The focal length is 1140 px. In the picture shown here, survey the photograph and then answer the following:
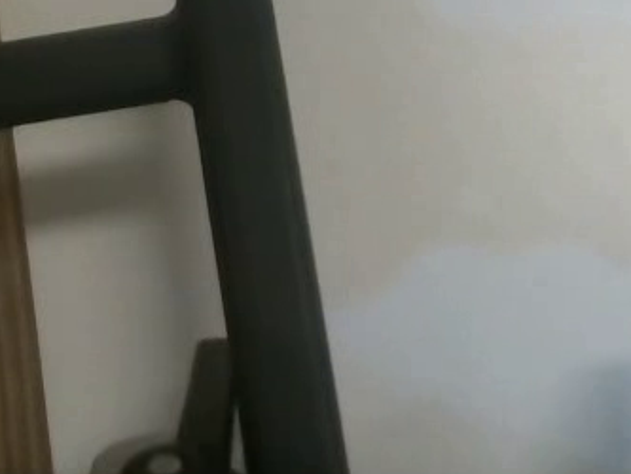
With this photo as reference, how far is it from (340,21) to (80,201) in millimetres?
68

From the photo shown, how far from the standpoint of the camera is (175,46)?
0.515 feet

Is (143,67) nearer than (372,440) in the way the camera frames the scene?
Yes

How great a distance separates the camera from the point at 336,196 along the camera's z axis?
0.803 ft

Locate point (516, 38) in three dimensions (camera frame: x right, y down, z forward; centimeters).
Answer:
(4.4, -4.3, 24.8)

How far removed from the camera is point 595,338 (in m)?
0.24

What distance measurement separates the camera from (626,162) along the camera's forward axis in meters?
0.24

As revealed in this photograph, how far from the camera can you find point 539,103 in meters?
0.25

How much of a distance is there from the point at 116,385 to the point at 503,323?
0.08 metres

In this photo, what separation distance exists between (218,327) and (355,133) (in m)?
0.05

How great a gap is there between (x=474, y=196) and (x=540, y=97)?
0.03m

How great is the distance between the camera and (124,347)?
242mm

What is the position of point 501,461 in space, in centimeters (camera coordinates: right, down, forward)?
(3.8, 4.6, 24.0)

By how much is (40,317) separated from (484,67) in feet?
0.36

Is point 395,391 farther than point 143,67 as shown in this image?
Yes

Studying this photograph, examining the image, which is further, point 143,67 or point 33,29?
point 33,29

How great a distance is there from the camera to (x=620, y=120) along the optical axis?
0.25 metres

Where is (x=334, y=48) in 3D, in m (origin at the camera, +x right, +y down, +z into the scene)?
(0.004, -0.041, 0.247)

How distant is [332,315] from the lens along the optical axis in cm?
24.3

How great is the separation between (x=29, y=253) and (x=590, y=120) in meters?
0.12

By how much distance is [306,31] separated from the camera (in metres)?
0.25
